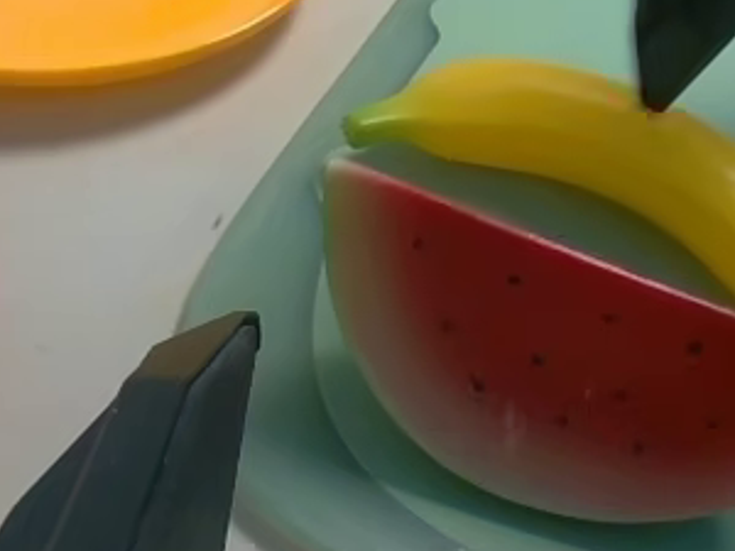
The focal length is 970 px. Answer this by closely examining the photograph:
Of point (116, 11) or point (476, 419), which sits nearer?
point (476, 419)

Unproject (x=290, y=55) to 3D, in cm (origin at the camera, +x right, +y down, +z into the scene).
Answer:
(-2.6, -7.5, 33.7)

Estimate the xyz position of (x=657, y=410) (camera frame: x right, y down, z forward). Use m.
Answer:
(0.062, 0.029, 0.202)

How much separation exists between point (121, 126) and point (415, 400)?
14.6 centimetres

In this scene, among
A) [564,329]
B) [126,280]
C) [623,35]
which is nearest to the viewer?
[564,329]

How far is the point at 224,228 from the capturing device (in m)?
0.28

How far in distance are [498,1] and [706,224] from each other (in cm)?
13.2

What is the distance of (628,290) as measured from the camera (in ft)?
0.64

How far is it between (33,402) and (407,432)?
0.305 ft

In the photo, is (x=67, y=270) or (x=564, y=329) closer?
(x=564, y=329)

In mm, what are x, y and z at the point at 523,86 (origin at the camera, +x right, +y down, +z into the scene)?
(48, -58, 297)

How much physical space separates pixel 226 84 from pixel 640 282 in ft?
0.58

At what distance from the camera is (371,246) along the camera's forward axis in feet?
0.67

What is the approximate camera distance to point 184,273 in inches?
10.69

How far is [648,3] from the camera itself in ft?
0.75

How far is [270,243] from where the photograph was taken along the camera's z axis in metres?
0.28

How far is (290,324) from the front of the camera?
26.0 centimetres

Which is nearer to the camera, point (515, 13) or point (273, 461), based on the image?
point (273, 461)

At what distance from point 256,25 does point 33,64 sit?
0.07 m

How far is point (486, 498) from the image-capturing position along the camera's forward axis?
228 mm

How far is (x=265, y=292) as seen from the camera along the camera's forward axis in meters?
0.27

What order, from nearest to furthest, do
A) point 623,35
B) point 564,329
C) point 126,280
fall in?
point 564,329, point 126,280, point 623,35
